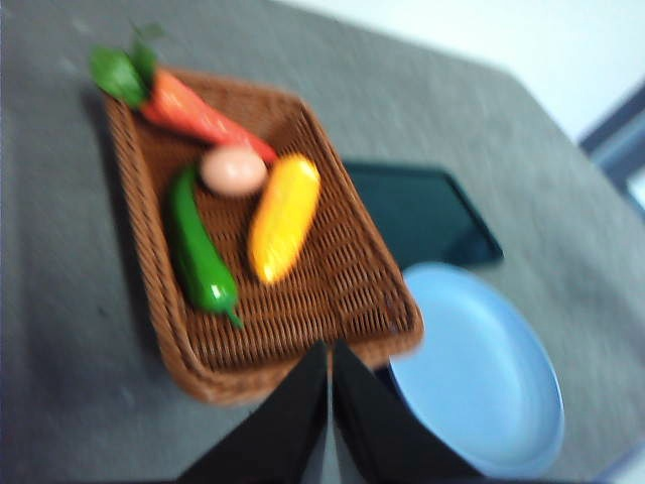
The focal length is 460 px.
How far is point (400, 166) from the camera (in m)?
0.60
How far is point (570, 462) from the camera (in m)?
0.43
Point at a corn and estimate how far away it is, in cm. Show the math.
Location: (285, 212)
Edges: (257, 209), (309, 228)
Size in pixels = √((309 − 257)² + (228 − 209)²) = 55 px
Physical size ≈ 4.5 cm
Depth = focal length × physical size ÷ size in pixels = 460 × 4.5 ÷ 55 = 37.6 cm
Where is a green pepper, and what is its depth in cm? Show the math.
Location: (207, 279)
Edges: (175, 260), (214, 247)
Size in pixels = √((214 − 175)² + (260 − 247)²) = 41 px
Physical size ≈ 2.9 cm
Depth = focal length × physical size ÷ size in pixels = 460 × 2.9 ÷ 41 = 32.5 cm
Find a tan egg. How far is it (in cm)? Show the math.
Location: (232, 170)
Edges: (201, 171), (266, 171)
Size in pixels = 266 − 201 = 65 px
Physical size ≈ 5.6 cm
Depth = focal length × physical size ÷ size in pixels = 460 × 5.6 ÷ 65 = 39.6 cm
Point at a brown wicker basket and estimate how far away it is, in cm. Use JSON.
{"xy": [344, 291], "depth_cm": 39.3}
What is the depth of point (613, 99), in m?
1.25
